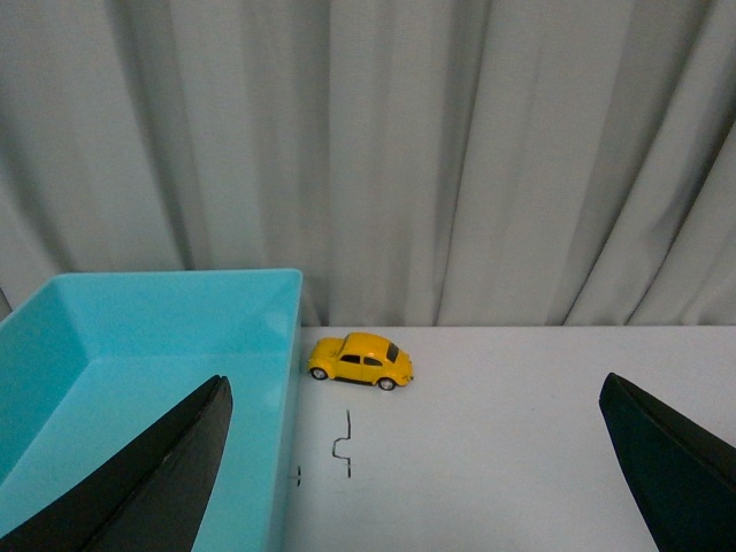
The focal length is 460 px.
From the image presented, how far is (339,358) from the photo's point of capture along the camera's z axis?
448 millimetres

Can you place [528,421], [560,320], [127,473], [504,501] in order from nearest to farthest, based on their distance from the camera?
[127,473] → [504,501] → [528,421] → [560,320]

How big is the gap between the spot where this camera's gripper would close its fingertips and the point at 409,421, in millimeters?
346

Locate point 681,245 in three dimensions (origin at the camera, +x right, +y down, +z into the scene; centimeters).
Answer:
(33.6, -4.0, 48.7)

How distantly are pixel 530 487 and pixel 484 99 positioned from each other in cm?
32.7

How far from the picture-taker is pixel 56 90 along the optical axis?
0.389 m

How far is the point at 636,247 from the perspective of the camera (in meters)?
0.489

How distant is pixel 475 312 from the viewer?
0.538 meters

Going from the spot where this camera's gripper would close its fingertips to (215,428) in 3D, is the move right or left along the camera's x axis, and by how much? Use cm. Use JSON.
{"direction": "left", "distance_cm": 3.9}

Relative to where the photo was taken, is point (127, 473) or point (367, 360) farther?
point (367, 360)

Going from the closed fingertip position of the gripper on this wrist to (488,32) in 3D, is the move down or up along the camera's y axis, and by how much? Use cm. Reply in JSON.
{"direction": "up", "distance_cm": 22.2}

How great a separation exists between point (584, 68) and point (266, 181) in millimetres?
294

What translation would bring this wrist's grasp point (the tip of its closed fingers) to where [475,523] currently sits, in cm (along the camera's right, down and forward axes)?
(7.3, 16.2, 24.6)

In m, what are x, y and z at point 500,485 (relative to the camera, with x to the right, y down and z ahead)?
(0.109, 0.167, 0.375)

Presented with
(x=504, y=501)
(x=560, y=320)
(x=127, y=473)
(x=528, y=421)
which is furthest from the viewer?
(x=560, y=320)

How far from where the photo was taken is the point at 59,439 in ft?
1.319

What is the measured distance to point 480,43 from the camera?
15.15 inches

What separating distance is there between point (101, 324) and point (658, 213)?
0.580m

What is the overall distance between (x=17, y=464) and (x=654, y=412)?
473mm

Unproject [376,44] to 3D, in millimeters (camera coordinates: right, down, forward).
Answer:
(7, -191, 366)

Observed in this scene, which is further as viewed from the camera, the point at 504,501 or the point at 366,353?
the point at 366,353

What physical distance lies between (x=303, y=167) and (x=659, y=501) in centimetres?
40.1

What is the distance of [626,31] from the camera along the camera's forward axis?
1.196 ft

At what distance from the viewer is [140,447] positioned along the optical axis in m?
0.074

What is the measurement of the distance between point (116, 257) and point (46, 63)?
18.3 cm

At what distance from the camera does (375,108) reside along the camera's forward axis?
15.58 inches
